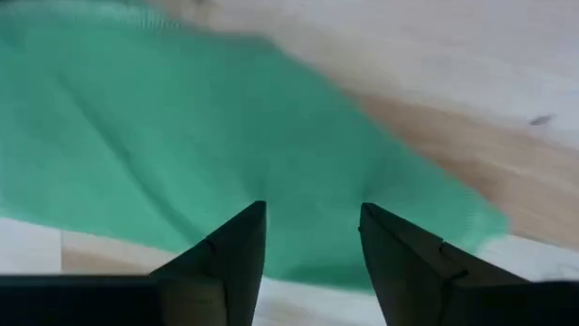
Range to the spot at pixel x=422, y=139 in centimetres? 10.9 cm
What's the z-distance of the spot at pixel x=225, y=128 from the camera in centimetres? 11.0 cm
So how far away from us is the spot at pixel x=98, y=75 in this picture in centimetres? 10.6 cm
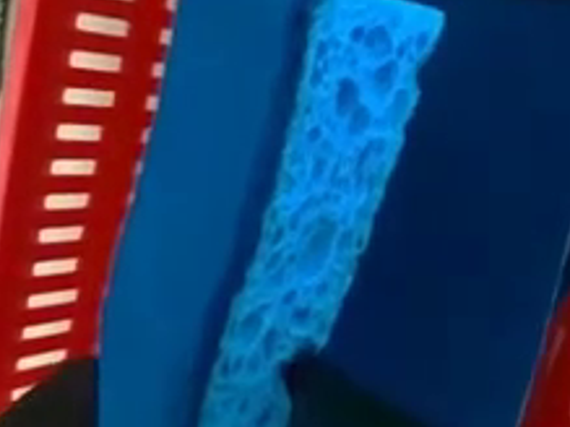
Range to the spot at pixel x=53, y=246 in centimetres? 16.7 cm
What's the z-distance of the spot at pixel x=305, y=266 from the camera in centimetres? 9.9 cm
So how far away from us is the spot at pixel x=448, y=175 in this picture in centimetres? 14.3 cm
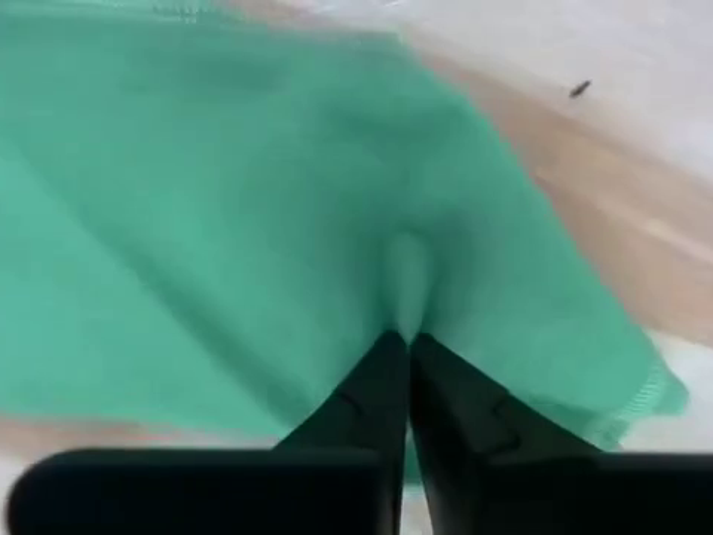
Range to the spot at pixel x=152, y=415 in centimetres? 11.7 cm
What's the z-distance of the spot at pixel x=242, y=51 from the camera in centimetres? 9.6 cm
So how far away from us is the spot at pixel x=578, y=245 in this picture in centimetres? 11.2 cm
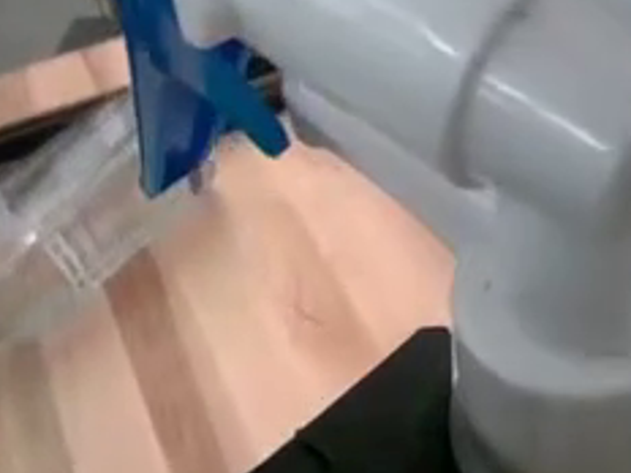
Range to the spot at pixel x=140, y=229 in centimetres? 60.3 cm
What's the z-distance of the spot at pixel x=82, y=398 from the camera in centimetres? 54.0 cm
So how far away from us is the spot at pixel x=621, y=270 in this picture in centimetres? 5.8 cm
